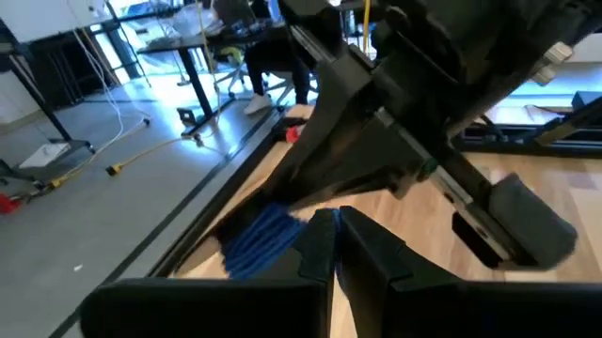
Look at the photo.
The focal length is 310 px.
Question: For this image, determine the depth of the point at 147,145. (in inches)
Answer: It's about 115.6 inches away.

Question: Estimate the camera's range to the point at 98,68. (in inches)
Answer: It's about 163.7 inches away.

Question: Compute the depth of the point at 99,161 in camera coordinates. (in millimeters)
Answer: I'd estimate 2843 millimeters.

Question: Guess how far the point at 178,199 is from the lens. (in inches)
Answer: I'd say 82.4 inches.

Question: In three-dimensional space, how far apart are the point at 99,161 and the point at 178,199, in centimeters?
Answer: ~133.3 centimeters

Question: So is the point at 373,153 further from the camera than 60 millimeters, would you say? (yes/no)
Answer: Yes.

